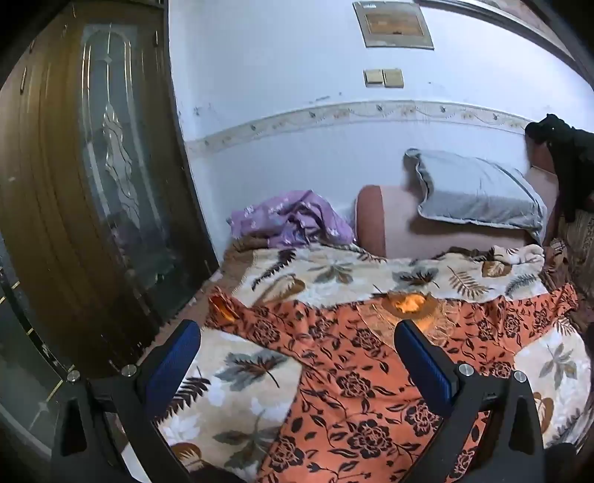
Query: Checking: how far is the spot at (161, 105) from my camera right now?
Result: Roughly 32.9 in from the viewpoint.
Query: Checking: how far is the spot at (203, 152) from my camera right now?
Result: Roughly 42.6 in from the viewpoint.
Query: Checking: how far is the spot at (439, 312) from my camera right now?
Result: Roughly 18.1 in from the viewpoint.
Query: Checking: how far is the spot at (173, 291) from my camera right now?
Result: Roughly 39.0 in from the viewpoint.
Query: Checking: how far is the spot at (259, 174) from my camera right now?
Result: Roughly 42.0 in from the viewpoint.
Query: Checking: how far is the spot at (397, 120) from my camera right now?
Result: Roughly 30.3 in from the viewpoint.
